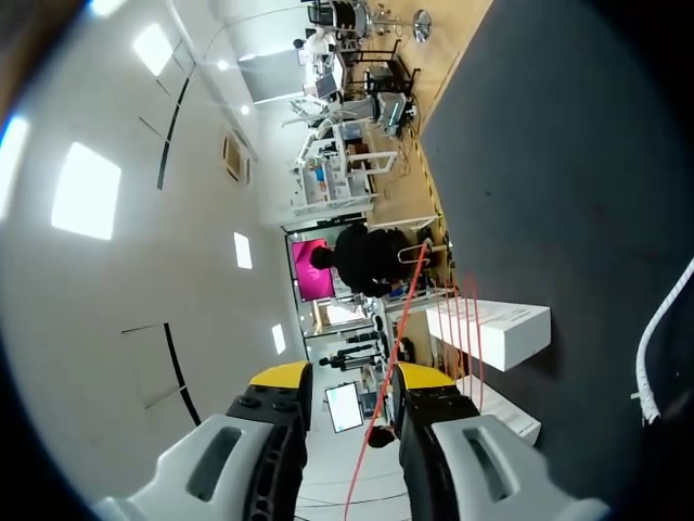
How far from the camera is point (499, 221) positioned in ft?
1.14

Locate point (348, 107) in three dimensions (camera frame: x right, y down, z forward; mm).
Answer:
(-49, -1870, 2248)

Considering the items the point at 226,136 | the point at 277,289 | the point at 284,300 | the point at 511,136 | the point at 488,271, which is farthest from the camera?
the point at 284,300

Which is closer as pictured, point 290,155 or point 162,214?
point 162,214

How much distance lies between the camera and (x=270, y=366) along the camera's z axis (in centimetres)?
382.1

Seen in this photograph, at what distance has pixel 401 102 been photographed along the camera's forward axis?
190.1 centimetres

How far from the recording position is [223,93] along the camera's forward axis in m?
2.64

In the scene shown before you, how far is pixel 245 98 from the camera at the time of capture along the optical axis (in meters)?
3.73

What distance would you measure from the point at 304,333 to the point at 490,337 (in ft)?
19.93

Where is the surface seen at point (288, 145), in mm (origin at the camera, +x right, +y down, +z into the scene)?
(-1474, -2765, 4626)

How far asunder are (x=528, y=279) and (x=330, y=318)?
5908mm

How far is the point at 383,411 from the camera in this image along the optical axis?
2.23 metres

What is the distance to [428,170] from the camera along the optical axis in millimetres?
2086

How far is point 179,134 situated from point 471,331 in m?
3.08

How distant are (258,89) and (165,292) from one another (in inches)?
208.72

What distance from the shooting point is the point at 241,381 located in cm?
257.7

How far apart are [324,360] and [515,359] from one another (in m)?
4.32

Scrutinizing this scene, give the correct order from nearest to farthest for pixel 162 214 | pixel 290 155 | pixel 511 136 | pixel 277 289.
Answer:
pixel 511 136, pixel 162 214, pixel 290 155, pixel 277 289

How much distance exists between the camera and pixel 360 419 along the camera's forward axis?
7.474 ft

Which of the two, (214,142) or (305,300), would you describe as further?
(214,142)

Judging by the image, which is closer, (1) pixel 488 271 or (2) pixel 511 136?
(2) pixel 511 136

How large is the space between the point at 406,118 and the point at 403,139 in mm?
304

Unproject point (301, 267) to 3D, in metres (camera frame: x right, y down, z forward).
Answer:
(-0.516, 0.018, 2.286)
